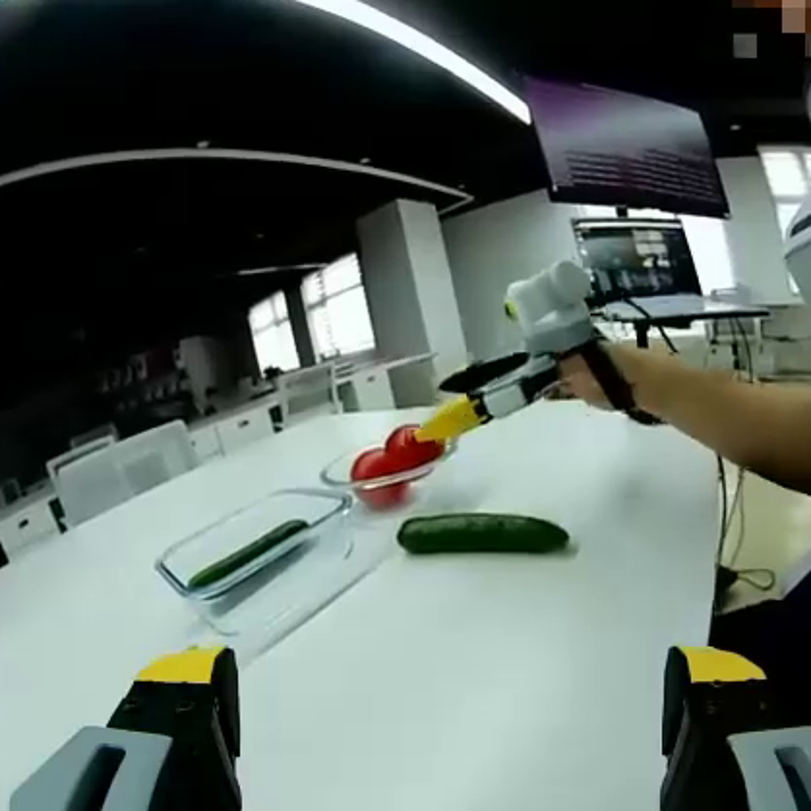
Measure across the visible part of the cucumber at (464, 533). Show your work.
True size ≈ 15.0 cm
Endpoints: (399, 533), (566, 533)
Apparent size = 566 − 399 = 167 px
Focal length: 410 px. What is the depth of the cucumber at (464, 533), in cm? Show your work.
Depth = focal length × true size / apparent size = 410 × 15.0 / 167 = 36.8 cm
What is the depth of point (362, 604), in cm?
31.3
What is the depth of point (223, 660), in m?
0.093
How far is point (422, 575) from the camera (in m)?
0.340
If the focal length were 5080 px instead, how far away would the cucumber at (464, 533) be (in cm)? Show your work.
Depth = focal length × true size / apparent size = 5080 × 15.0 / 167 = 456.3 cm
